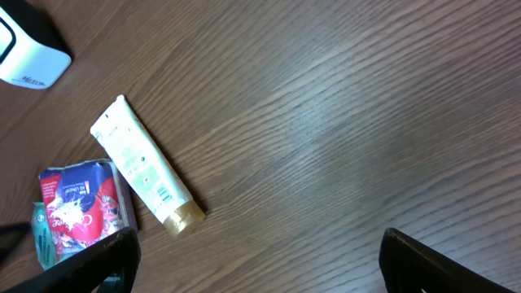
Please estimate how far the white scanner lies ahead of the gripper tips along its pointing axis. around 12 inches
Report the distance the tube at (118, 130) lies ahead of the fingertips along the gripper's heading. around 11 inches
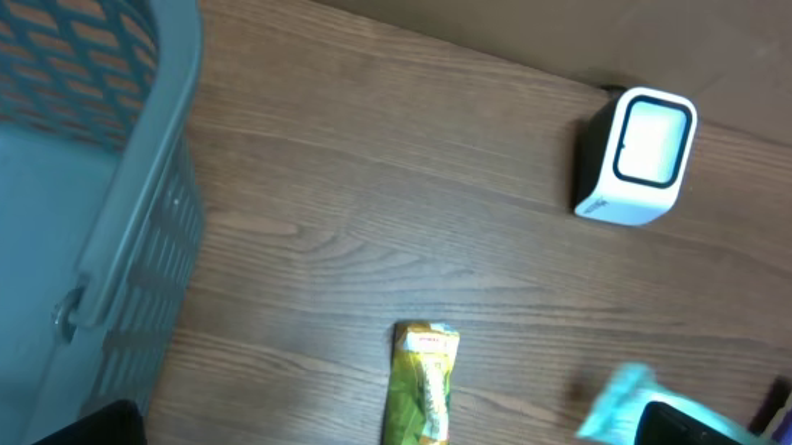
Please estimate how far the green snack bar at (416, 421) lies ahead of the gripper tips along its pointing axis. around 10 inches
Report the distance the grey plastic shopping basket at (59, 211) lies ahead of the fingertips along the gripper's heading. around 13 inches
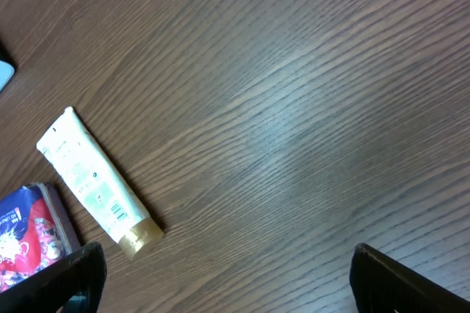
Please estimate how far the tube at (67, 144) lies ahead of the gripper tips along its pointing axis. around 10 inches
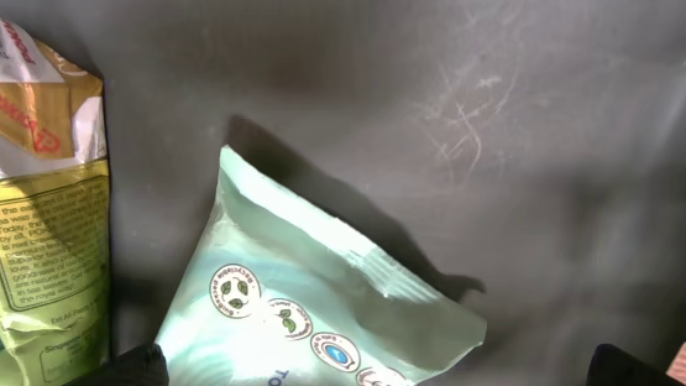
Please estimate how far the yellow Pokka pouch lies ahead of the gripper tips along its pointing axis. around 1 inch
